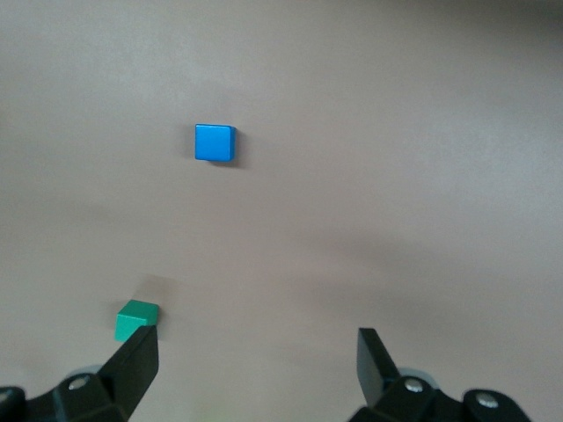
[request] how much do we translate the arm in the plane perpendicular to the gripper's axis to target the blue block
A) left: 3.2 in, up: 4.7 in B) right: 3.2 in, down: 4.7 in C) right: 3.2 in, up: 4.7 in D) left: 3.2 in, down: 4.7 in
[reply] A)
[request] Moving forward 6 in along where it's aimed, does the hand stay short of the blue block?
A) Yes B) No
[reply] A)
